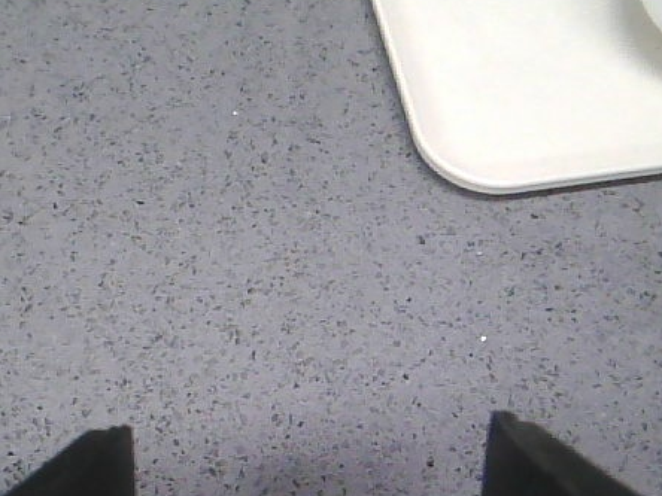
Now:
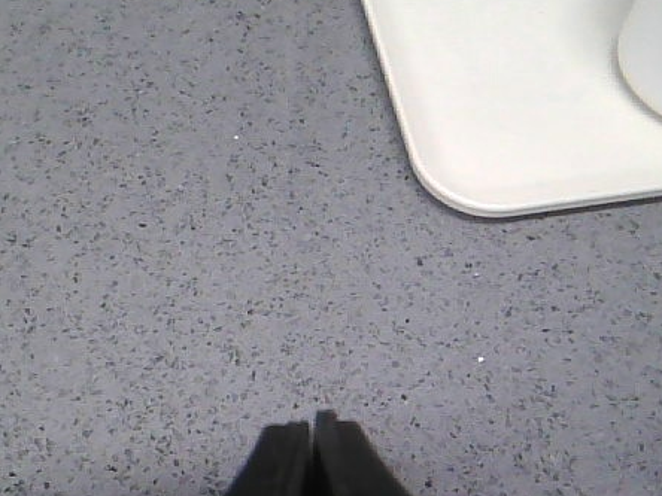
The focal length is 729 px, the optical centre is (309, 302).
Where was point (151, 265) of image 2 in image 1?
[149, 244]
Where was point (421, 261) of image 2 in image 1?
[423, 239]
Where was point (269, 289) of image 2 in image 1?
[269, 268]
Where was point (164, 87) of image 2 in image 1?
[162, 61]
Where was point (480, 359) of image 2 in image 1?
[483, 339]
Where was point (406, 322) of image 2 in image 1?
[407, 301]
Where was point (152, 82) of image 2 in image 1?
[150, 57]
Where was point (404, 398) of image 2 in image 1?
[406, 377]
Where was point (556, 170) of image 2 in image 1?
[561, 147]
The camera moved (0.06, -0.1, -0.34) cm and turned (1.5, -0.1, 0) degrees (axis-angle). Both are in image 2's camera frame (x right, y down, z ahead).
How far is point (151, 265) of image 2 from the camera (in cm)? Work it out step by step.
Match in image 1: (149, 244)
Lens distortion: small
Corrected for the turn = (149, 244) rotated by (-1.5, 0.1, 0) degrees = (151, 263)
Parallax in y = 263 - 265 = -2 px, too small to triangulate
Estimated depth ~ 29.0 cm
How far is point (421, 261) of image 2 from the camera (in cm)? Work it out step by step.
Match in image 1: (423, 239)
Lens distortion: small
Corrected for the turn = (423, 239) rotated by (-1.5, 0.1, 0) degrees = (424, 258)
Parallax in x = 424 - 421 = 3 px, too small to triangulate
Estimated depth ~ 29.9 cm
